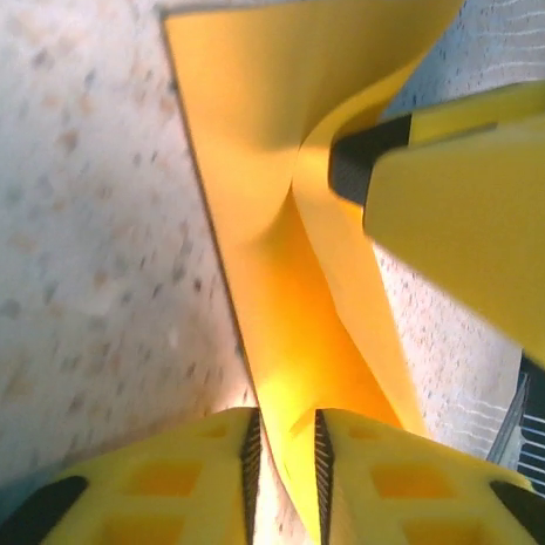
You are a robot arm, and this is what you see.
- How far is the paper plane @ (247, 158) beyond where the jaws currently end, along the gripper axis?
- ~0.022 m
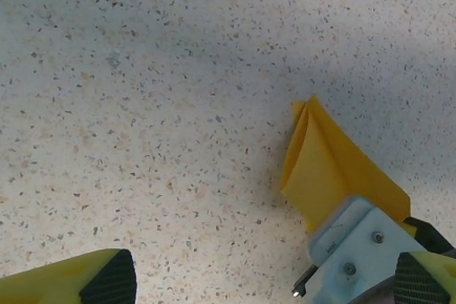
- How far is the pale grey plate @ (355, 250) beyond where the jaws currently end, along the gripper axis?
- ~0.077 m
